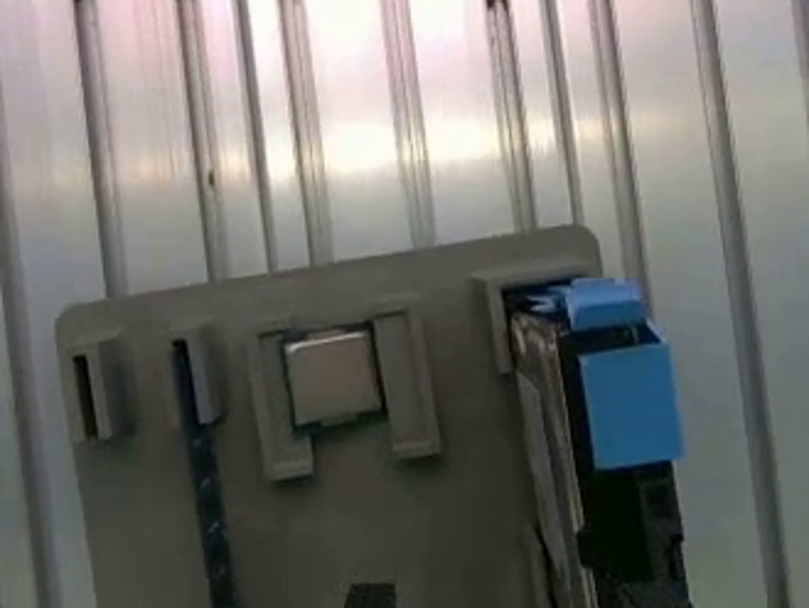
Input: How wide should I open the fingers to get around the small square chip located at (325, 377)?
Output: ~3.3 cm
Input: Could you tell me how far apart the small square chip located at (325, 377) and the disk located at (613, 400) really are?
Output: ~16.3 cm
